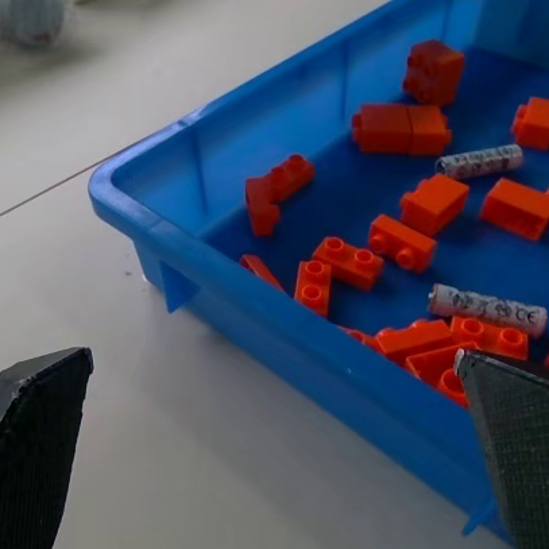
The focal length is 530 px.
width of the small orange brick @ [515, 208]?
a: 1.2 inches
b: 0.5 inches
a
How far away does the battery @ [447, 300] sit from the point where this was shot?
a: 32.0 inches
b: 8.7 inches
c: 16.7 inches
b
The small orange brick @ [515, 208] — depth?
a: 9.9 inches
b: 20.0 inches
a
